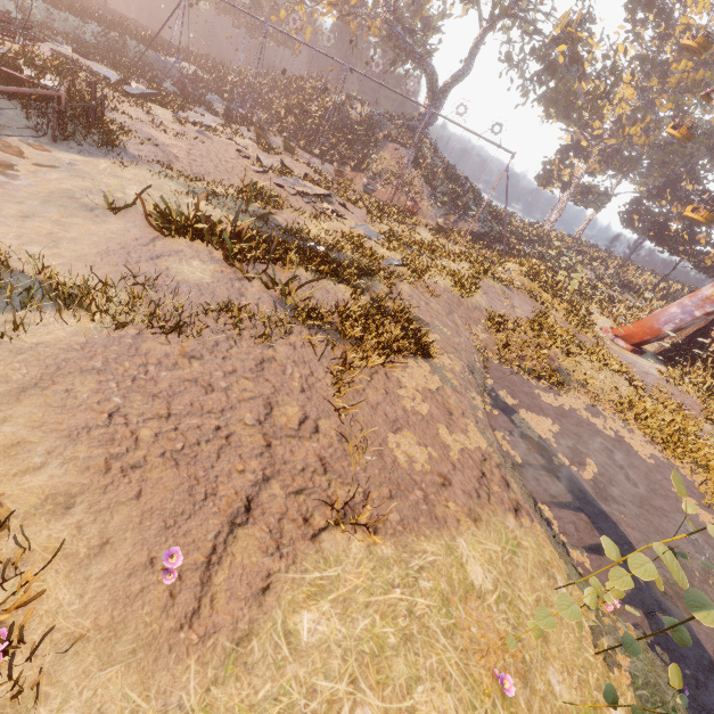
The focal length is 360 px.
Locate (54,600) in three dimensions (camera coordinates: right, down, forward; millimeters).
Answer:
(-2425, 1952, 2897)

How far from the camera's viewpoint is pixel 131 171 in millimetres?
10324

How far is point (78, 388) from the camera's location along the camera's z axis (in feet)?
14.8

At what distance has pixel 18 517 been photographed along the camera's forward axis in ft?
10.6

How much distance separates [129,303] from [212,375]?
1921mm

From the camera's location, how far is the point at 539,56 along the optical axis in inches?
1476

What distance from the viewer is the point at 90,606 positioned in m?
2.96

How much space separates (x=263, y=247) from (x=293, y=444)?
6037 mm

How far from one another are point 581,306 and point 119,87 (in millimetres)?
27645

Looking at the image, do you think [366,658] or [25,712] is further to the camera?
[366,658]

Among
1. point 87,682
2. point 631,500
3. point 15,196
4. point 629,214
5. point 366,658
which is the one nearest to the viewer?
point 87,682

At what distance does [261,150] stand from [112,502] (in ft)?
76.2

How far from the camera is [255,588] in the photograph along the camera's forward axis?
3.54 meters

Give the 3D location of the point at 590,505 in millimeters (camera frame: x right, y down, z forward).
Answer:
(5060, 3210, 7907)

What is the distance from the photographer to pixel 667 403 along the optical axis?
1546 cm

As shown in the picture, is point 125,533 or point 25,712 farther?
point 125,533

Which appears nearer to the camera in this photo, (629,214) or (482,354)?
(482,354)

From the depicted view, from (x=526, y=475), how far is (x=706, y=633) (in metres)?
3.65

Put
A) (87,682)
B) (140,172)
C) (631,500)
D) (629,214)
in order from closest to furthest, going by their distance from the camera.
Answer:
(87,682) < (631,500) < (140,172) < (629,214)

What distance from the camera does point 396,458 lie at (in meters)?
5.80

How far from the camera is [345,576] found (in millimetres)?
3992

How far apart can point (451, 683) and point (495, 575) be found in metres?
1.65

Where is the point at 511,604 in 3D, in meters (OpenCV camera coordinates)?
(2.02, 3.22, 4.74)
